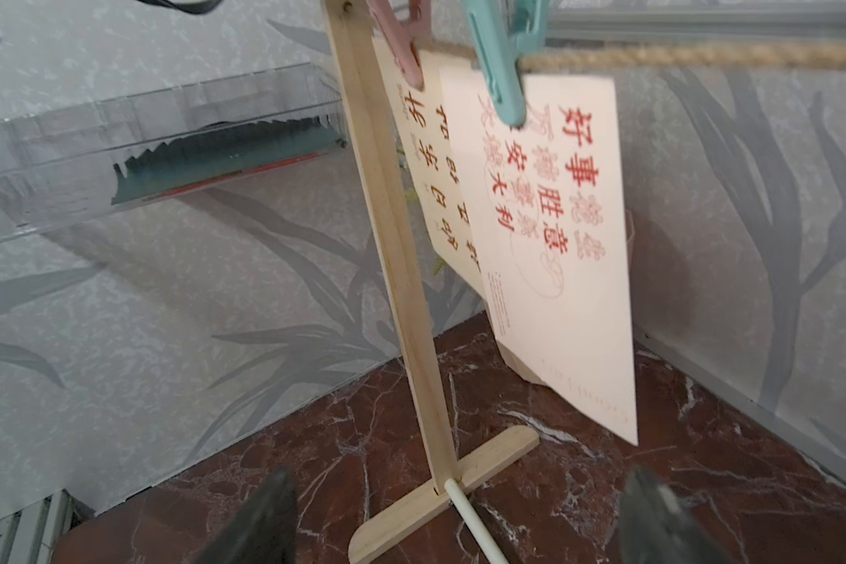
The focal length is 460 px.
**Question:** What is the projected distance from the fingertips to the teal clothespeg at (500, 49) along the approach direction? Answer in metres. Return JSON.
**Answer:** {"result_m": 0.096}

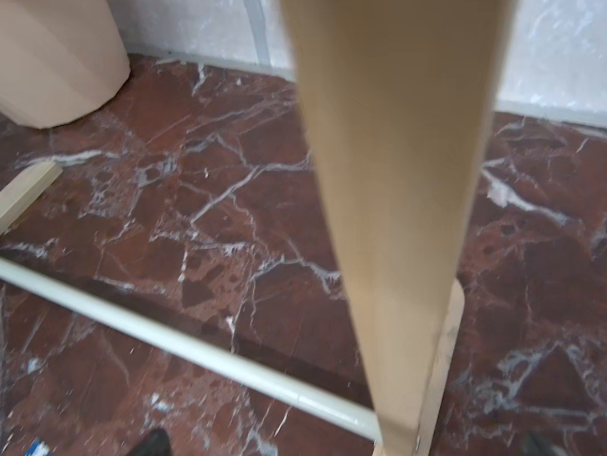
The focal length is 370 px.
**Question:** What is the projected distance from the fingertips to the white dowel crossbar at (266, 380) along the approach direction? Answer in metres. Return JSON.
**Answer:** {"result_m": 0.109}

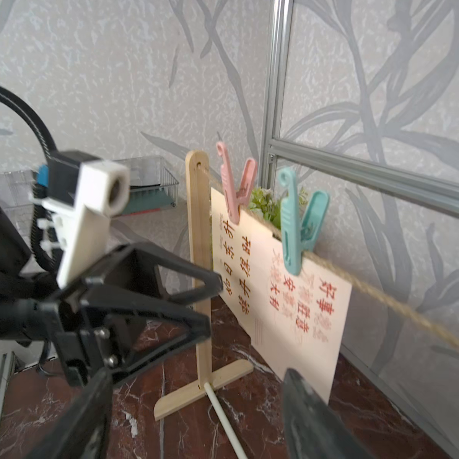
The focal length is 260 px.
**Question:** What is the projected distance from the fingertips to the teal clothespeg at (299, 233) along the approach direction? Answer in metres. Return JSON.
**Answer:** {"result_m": 0.095}

